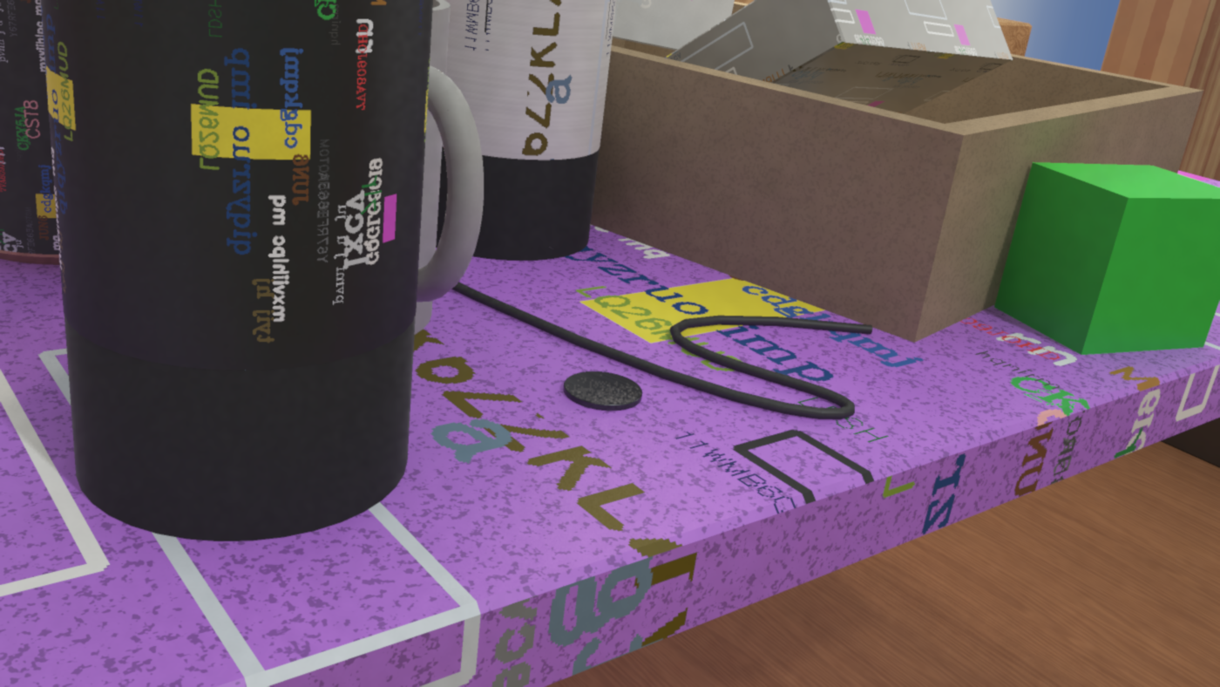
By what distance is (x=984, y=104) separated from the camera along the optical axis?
25.68 inches

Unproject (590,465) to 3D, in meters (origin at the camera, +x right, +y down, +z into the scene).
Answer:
(-0.005, 0.031, 0.286)

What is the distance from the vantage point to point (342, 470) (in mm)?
243

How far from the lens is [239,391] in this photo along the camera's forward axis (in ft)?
0.733

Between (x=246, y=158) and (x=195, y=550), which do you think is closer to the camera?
(x=246, y=158)

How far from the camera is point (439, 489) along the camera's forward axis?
266 millimetres

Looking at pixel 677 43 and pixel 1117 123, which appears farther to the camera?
pixel 677 43

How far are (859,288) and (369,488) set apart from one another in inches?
8.67

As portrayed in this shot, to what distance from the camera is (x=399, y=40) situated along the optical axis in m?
0.218

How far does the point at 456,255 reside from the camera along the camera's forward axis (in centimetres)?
30.4

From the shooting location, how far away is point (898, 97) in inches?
22.61

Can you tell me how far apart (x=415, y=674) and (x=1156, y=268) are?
0.313 m

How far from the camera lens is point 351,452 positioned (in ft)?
0.798

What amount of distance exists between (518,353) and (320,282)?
13.0 cm

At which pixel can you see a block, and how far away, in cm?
[1114, 258], 39.4 cm

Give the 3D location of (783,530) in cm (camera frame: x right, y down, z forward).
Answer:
(4.4, 4.7, 28.3)

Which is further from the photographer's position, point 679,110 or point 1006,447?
point 679,110

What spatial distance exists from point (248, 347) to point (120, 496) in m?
0.048

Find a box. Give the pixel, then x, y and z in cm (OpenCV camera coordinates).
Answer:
(857, 47), at (10.2, -12.2, 45.7)
